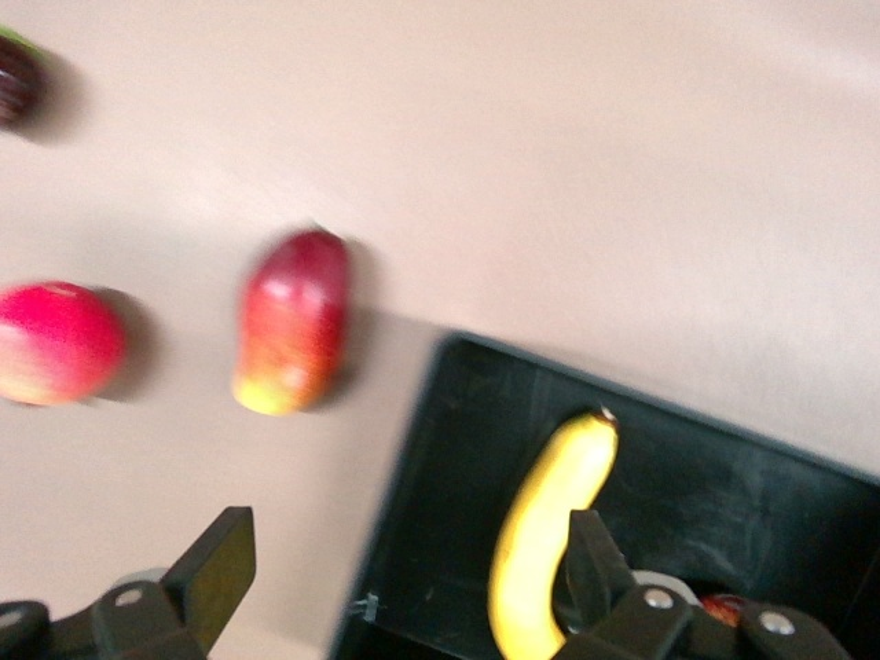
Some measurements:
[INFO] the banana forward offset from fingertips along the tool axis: 0.16 m
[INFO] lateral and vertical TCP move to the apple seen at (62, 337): left by 0.22 m, then up by 0.05 m
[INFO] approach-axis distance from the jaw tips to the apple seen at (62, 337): 0.16 m
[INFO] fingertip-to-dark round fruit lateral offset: left by 0.26 m
